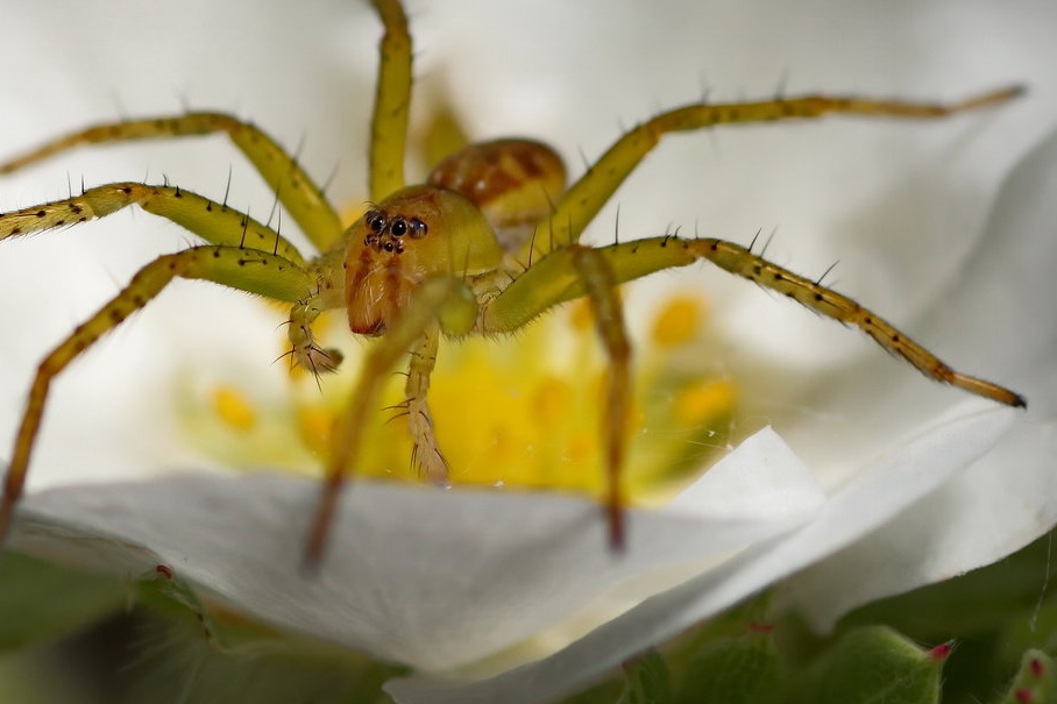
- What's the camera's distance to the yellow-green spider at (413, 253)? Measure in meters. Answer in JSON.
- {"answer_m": 0.050}
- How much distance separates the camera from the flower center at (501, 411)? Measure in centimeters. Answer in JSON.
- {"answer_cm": 5.2}
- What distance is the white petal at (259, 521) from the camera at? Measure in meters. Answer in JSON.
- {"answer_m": 0.035}
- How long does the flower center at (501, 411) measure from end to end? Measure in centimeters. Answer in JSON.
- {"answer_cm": 1.2}
